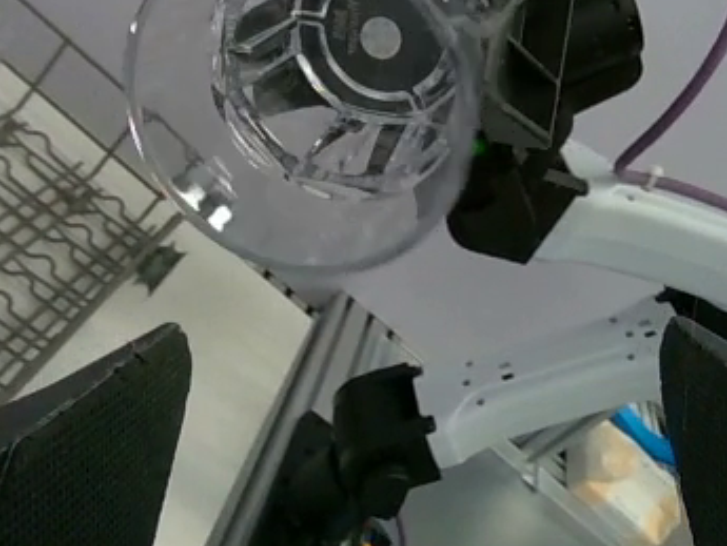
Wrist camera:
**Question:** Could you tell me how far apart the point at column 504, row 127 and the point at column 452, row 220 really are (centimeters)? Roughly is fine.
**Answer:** ~17 centimeters.

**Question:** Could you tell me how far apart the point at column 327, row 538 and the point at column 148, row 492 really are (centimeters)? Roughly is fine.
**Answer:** ~53 centimeters.

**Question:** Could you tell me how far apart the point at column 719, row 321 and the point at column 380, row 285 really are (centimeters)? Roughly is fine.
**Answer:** ~44 centimeters.

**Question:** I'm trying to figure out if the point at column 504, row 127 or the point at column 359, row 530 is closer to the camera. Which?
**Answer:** The point at column 504, row 127.

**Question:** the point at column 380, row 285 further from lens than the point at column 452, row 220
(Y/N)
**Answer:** Y.

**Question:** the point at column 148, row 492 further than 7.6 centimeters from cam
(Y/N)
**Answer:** Y.

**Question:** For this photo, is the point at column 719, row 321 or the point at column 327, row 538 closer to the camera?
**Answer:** The point at column 719, row 321.

